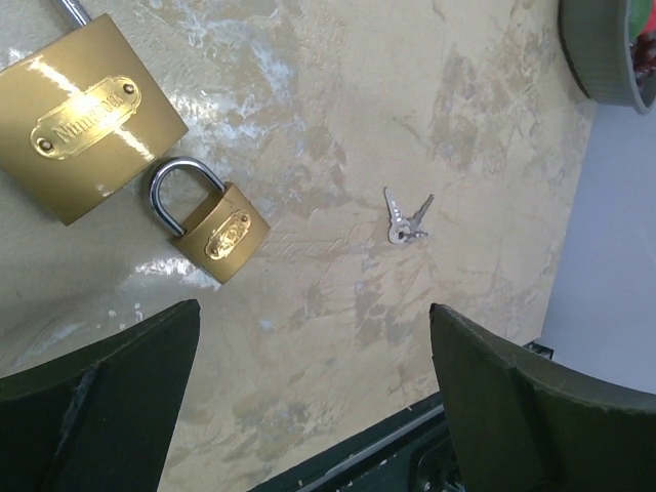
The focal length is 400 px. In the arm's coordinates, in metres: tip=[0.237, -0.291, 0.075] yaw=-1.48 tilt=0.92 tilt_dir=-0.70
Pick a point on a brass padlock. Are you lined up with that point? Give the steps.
Brass padlock: pixel (223, 231)
Going straight down, the gripper lands at: (234, 279)
Error right in the image ≈ -0.005 m
Error up in the image ≈ 0.024 m
Image right, in the arm's axes = (cos(yaw), sin(yaw)) = (cos(-1.48), sin(-1.48)) = (0.091, -0.996)
Image up, in the arm's axes = (-sin(yaw), cos(yaw)) = (0.996, 0.091)
Move = error right · image right + error up · image up = -0.005 · (0.091, -0.996) + 0.024 · (0.996, 0.091) = (0.023, 0.007) m
New position = tip + move = (0.237, -0.291) + (0.023, 0.007) = (0.260, -0.284) m
Distance to move = √(0.023² + 0.007²) = 0.024 m
Lined up (within 0.02 m)? 0.024 ≥ 0.02, so no
